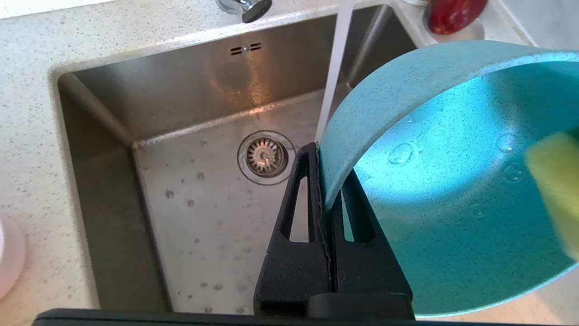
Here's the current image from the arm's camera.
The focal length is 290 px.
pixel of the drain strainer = 265,156
